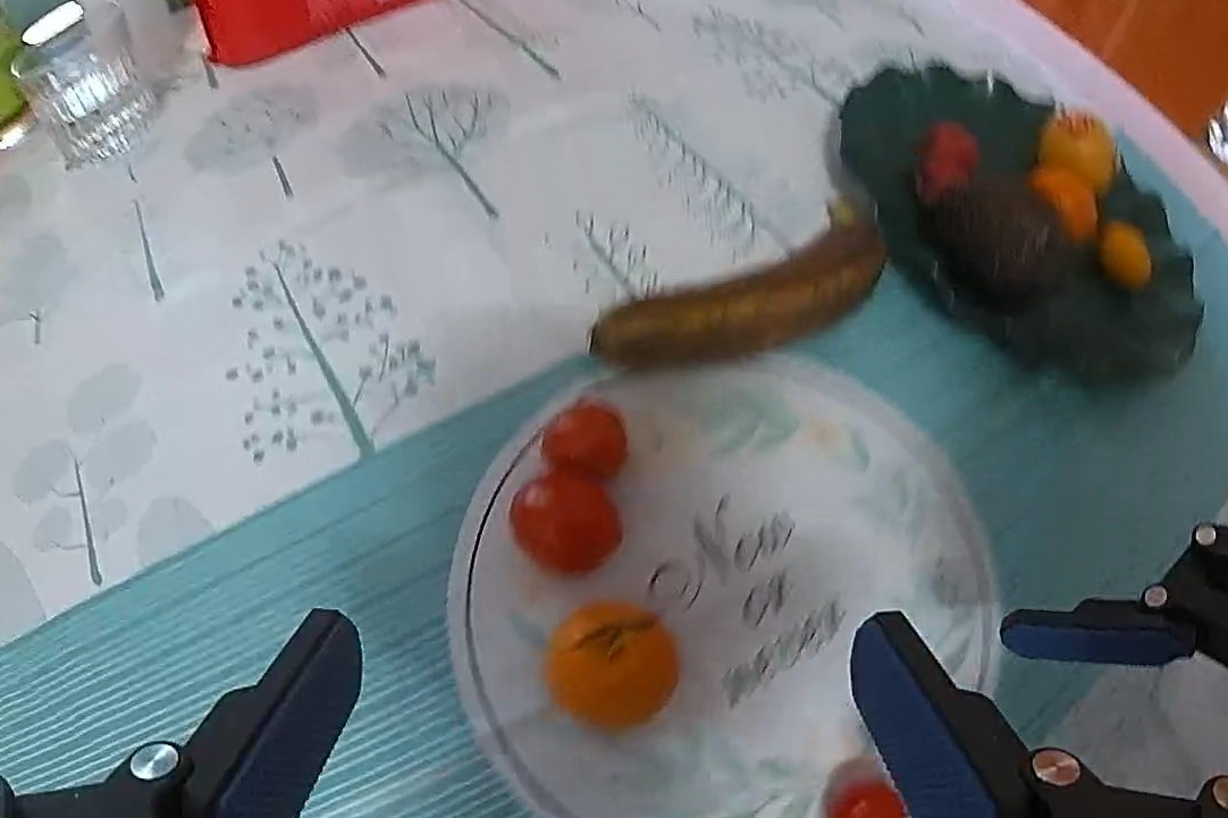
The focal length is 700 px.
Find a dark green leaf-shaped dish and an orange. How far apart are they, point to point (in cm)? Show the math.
Dark green leaf-shaped dish: at (1090, 328), depth: about 28.7 cm
Orange: at (611, 666), depth: about 19.0 cm
Difference in the image plane: about 27.4 cm
Depth difference = 28.7 - 19.0 = 9.7 cm
Straight-line distance = sqrt(difference in the image plane^2 + depth difference^2) = sqrt(27.4^2 + 9.7^2) = 29.1 cm
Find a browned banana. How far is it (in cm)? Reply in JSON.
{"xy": [813, 287], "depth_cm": 25.8}
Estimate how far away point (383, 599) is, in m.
0.228
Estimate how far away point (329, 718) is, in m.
0.098
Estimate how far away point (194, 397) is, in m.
0.262
